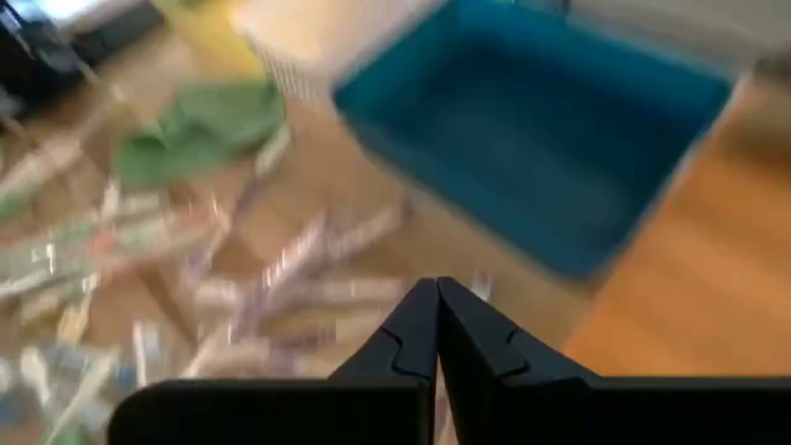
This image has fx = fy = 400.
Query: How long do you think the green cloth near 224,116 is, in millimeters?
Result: 178 millimeters
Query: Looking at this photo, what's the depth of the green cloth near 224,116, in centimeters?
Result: 42.3 centimeters
